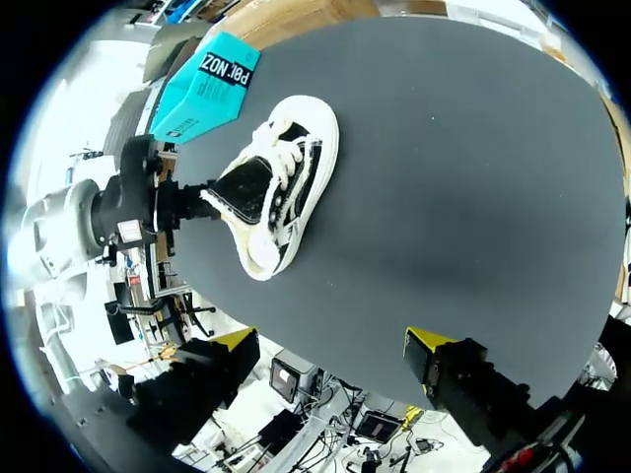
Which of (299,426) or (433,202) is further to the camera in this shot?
(299,426)

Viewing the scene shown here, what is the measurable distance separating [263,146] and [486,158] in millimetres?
270

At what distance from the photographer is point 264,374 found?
5.111 feet

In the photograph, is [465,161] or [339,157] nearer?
[465,161]

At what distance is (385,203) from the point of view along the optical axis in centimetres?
24.9

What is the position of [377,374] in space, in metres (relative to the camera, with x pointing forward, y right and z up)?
(0.275, 0.075, -0.193)

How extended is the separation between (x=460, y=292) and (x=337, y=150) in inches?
9.85

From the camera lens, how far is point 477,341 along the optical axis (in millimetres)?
203

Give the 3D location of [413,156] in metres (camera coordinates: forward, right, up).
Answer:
(0.224, 0.106, 0.118)

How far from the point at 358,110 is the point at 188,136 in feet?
1.703

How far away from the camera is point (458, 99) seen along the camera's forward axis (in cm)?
17.9

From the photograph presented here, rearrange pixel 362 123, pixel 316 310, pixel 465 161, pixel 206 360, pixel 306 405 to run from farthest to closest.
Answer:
pixel 306 405, pixel 316 310, pixel 362 123, pixel 465 161, pixel 206 360

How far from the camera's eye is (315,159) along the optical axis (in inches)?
9.57

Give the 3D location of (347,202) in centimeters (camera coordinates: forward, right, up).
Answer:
(27.3, 2.5, 6.5)

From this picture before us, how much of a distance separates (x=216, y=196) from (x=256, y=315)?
0.880 ft

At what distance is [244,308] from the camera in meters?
0.399

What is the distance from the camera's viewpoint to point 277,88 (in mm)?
311

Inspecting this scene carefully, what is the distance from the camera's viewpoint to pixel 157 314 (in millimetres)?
1493

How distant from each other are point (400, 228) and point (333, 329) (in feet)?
0.587

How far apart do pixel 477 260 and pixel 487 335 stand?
104mm

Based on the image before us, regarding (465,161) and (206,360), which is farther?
(465,161)

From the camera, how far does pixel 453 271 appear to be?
217 mm

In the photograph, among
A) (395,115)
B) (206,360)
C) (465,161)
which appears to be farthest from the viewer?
(395,115)
